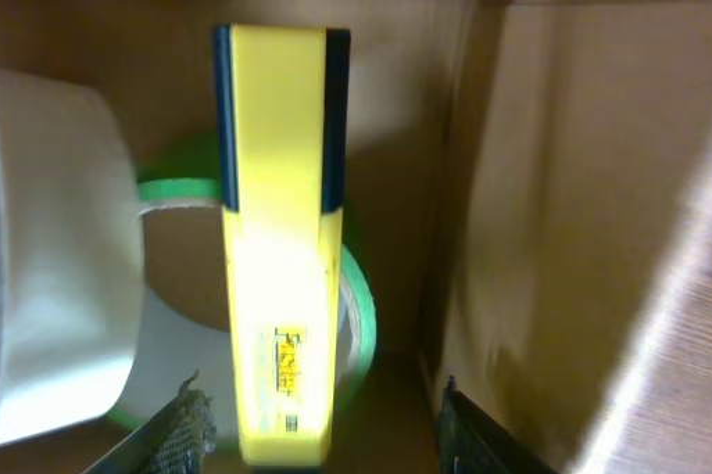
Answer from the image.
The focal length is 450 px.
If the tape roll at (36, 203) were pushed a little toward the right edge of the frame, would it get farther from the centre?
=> No
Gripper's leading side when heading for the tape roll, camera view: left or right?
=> Left
